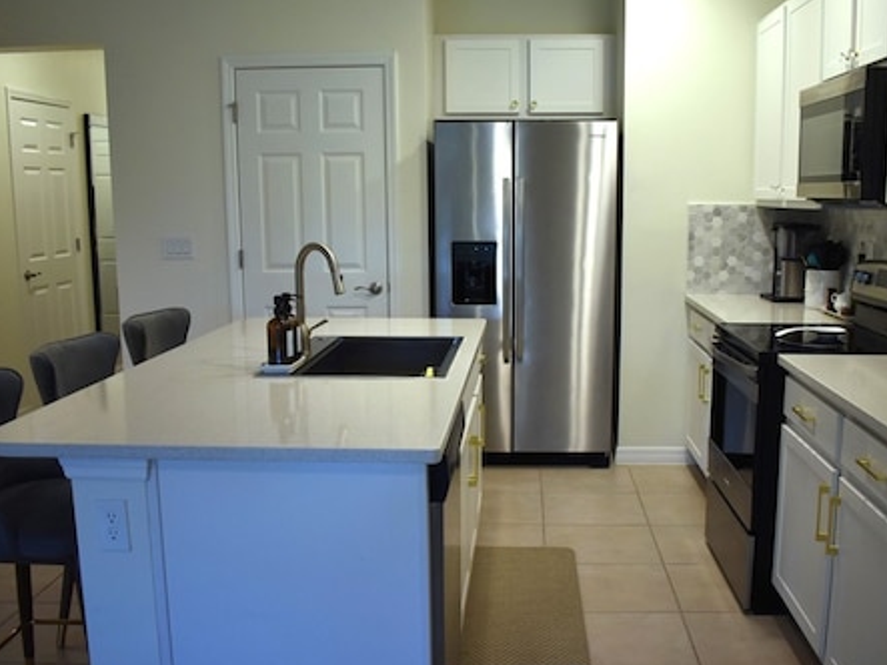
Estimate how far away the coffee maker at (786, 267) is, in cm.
457.0
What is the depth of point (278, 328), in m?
2.658
